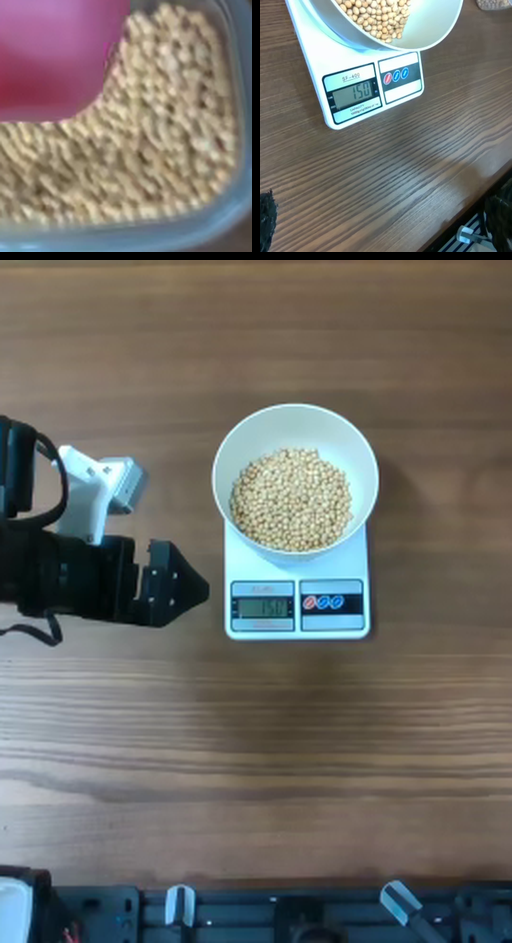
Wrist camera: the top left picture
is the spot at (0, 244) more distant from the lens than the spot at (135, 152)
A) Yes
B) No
B
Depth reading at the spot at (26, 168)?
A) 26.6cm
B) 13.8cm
A
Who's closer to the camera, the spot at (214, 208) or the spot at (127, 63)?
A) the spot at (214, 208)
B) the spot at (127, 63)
A
